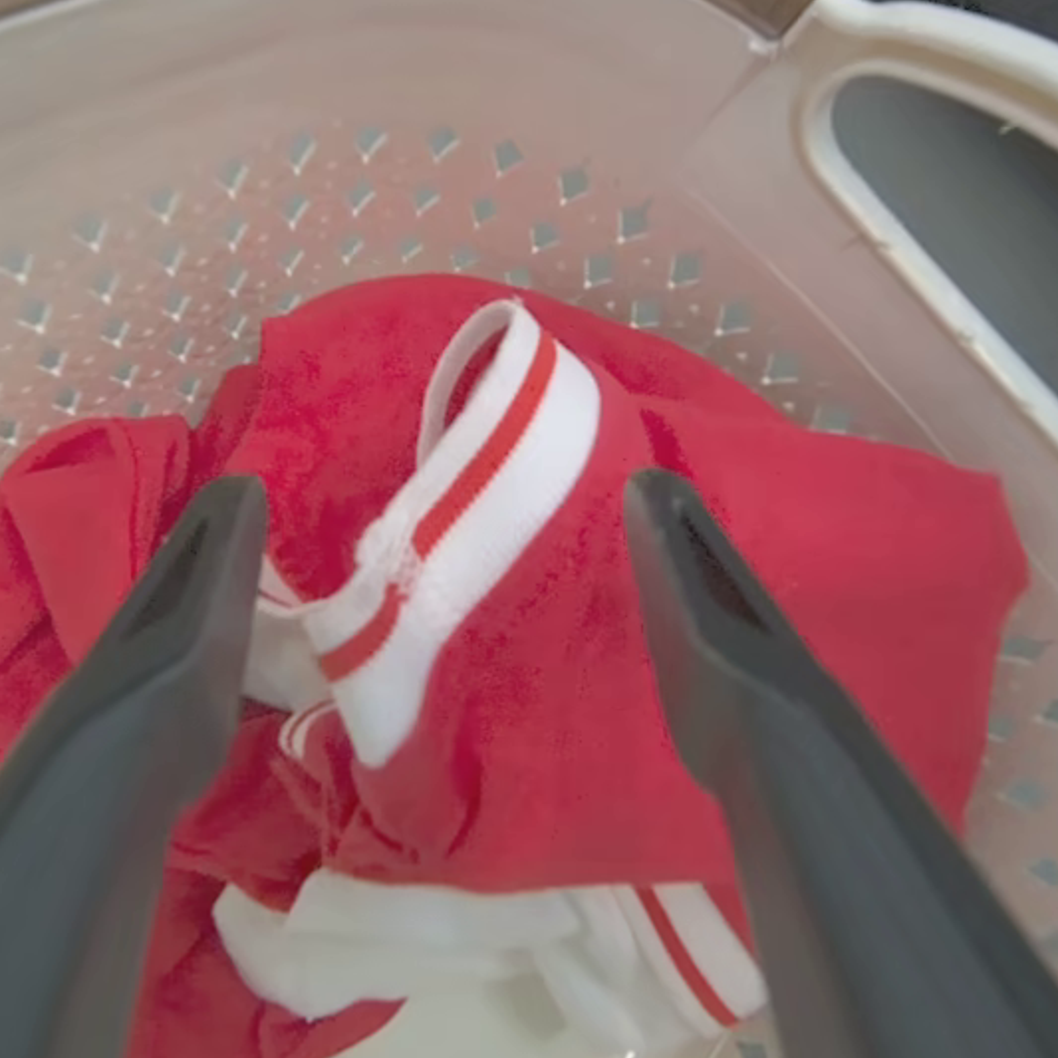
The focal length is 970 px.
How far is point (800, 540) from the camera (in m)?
0.137
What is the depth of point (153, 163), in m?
0.155
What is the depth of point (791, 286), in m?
0.158
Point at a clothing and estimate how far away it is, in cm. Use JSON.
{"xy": [457, 830], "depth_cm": 12.8}
